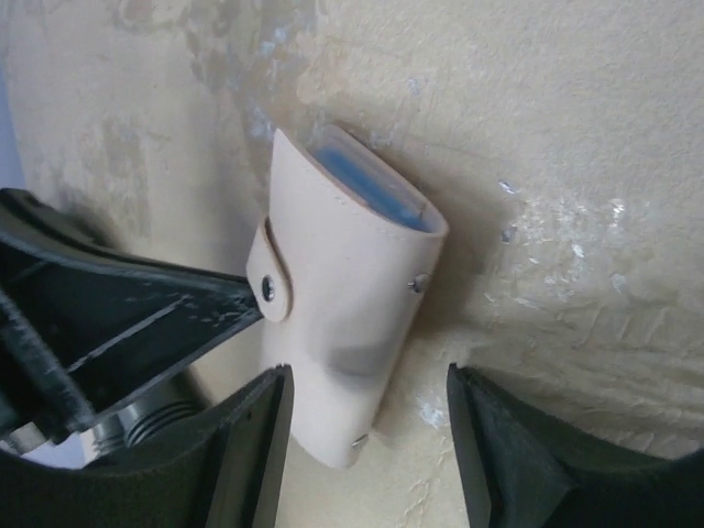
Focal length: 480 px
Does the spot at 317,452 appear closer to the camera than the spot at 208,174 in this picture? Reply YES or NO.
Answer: YES.
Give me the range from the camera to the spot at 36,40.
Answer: 0.446 m.
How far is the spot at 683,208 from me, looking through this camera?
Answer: 0.099 m.
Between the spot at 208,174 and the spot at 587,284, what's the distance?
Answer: 0.197 m.
